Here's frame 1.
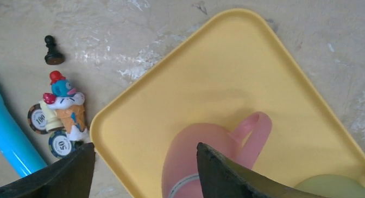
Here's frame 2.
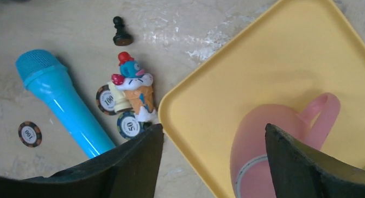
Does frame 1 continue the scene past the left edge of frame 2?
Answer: no
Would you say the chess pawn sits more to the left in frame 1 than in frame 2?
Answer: yes
